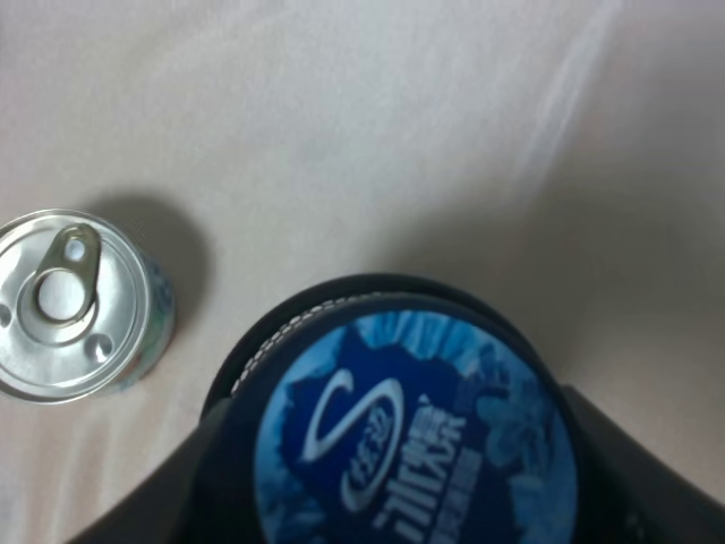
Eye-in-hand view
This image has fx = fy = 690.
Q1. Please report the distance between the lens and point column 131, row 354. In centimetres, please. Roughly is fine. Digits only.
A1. 24

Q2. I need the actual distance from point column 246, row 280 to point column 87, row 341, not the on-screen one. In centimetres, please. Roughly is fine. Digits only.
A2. 6

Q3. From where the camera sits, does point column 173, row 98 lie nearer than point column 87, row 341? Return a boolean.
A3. False

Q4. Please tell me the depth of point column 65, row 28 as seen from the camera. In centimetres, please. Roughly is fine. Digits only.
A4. 29

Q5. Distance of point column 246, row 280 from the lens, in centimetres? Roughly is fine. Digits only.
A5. 27

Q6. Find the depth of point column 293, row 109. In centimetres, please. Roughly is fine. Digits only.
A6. 28

